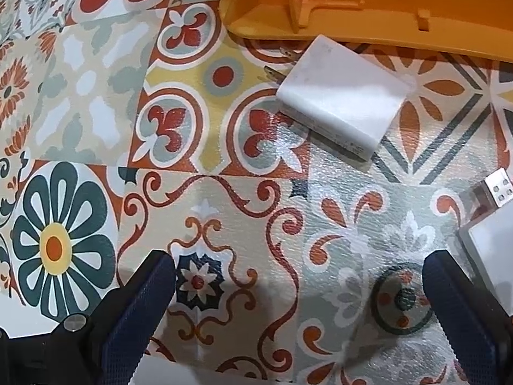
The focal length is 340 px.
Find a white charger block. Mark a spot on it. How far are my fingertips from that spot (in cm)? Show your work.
Where the fingertips would meet: at (298, 250), depth ≈ 13.1 cm
White charger block: at (337, 93), depth ≈ 13.1 cm
Ahead = object depth - fingertip depth = 13.1 - 13.1 = 0.0 cm
Right of the fingertips ≈ 1.6 cm
Down from the fingertips ≈ -6.2 cm
Total distance = sqrt(ahead^2 + right^2 + down^2) = sqrt(0.0^2 + 1.6^2 + (-6.2)^2) = 6.4 cm
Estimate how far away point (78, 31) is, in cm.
18.2
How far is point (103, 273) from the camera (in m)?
0.14
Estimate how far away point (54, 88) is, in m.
0.17
